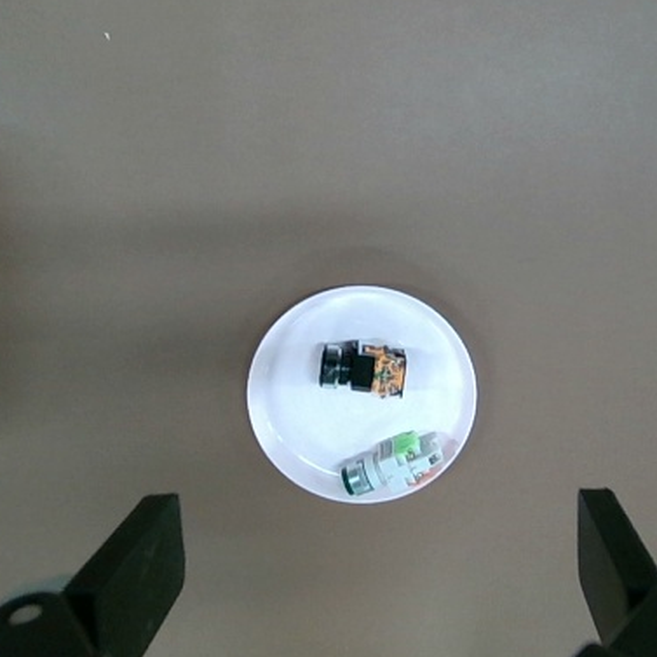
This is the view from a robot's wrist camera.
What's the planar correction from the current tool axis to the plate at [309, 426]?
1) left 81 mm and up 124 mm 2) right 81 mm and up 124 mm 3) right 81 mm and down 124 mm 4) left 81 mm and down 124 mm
4
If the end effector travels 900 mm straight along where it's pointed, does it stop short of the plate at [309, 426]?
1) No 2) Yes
1
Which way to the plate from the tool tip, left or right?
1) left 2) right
1
